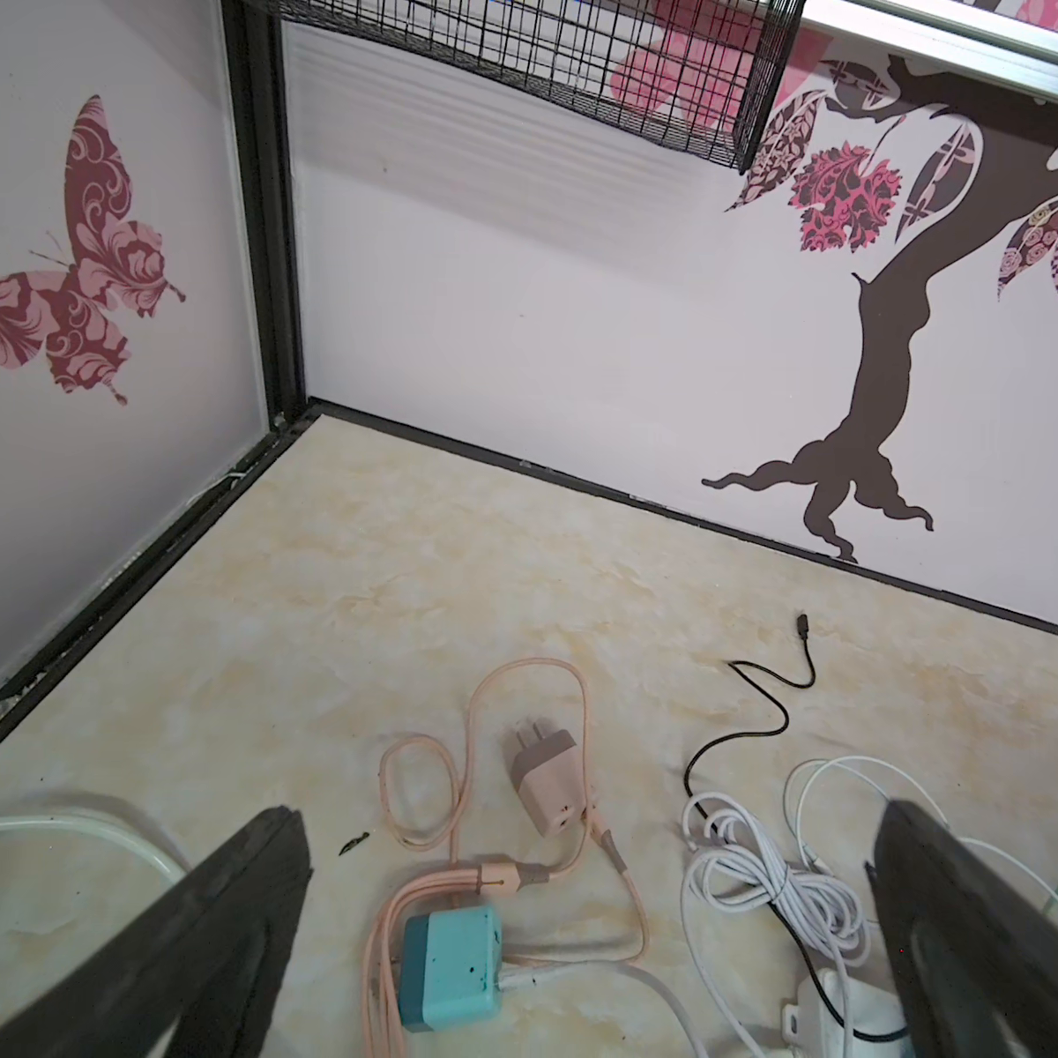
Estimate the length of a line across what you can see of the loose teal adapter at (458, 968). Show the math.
Physical span ≈ 4.8 cm
Edges: (400, 968), (499, 968)
Span in pixels = 499 - 400 = 99 px
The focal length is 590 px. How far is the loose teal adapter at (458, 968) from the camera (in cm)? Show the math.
Depth = focal length · physical span / span in pixels = 590 · 4.8 / 99 = 28.6 cm
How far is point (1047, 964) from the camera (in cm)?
6.3
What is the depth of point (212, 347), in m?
0.53
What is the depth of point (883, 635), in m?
0.57
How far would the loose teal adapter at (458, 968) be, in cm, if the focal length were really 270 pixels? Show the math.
Depth = focal length · physical span / span in pixels = 270 · 4.8 / 99 = 13.1 cm
